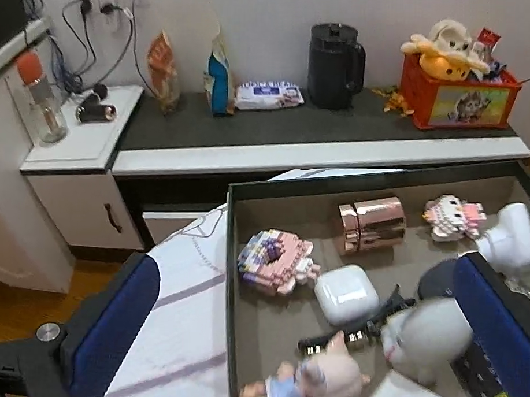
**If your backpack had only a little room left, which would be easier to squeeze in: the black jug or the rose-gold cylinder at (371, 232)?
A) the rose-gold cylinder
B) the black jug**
A

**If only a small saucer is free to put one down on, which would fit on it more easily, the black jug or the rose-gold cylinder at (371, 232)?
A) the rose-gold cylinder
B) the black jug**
A

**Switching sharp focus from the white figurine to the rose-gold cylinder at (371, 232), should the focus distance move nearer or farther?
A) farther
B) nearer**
A

